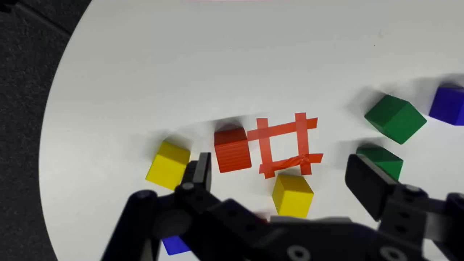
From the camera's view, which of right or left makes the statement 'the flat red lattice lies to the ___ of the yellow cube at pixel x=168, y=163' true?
right
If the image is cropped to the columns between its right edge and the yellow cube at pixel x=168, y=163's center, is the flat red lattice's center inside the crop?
yes
